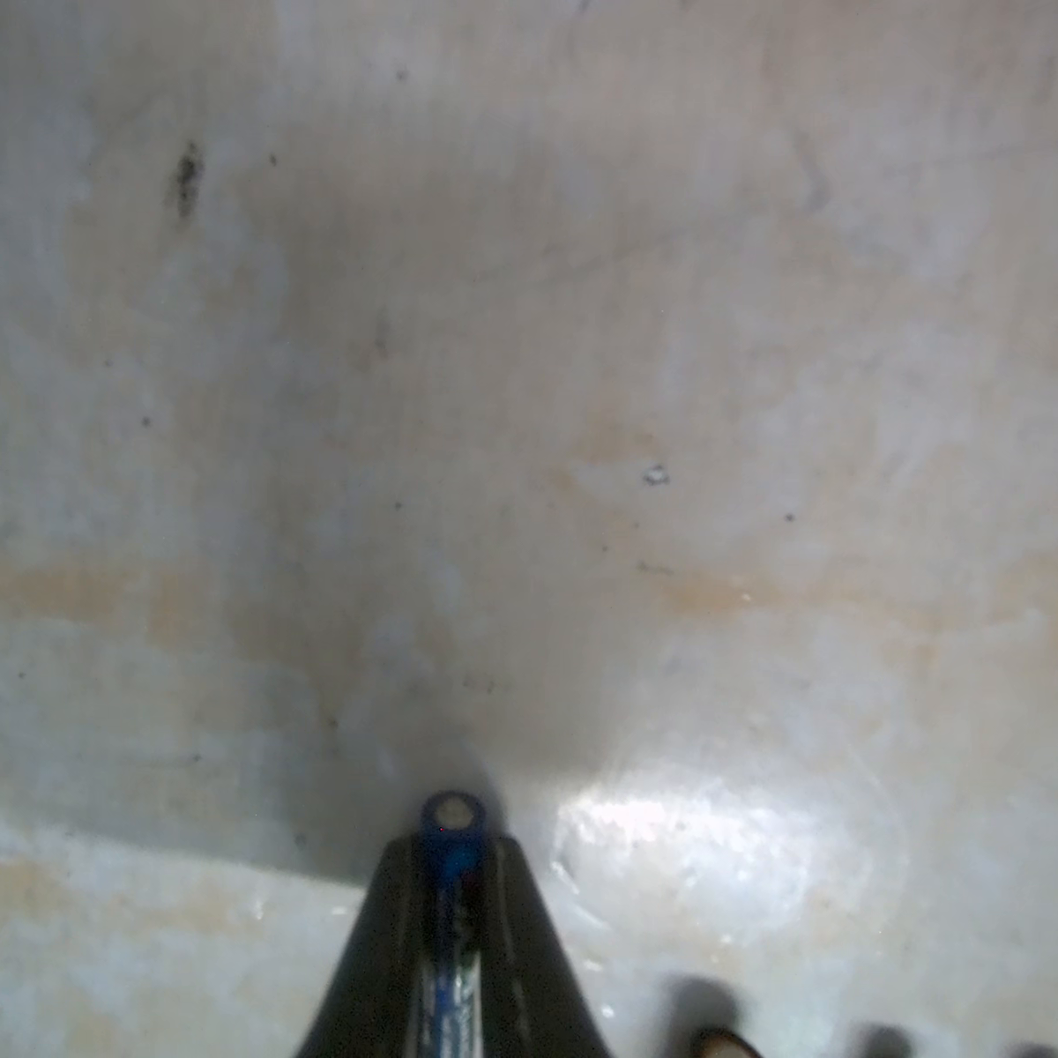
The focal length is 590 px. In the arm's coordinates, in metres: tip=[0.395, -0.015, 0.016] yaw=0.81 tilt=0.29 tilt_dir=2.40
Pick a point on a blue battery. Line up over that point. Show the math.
Blue battery: at (451, 815)
Where the gripper would land: (468, 865)
Error right in the image ≈ -0.002 m
Error up in the image ≈ 0.009 m
Image right, in the arm's axes = (cos(yaw), sin(yaw)) = (cos(0.81), sin(0.81)) = (0.689, 0.724)
Image up, in the arm's axes = (-sin(yaw), cos(yaw)) = (-0.724, 0.689)
Move = error right × image right + error up × image up = -0.002 × (0.689, 0.724) + 0.009 × (-0.724, 0.689) = (-0.008, 0.005) m
New position = tip + move = (0.395, -0.015) + (-0.008, 0.005) = (0.387, -0.010) m
Distance to move = √((-0.008)² + 0.005²) = 0.009 m
Lined up already (within 0.02 m)? 0.009 < 0.02, so yes
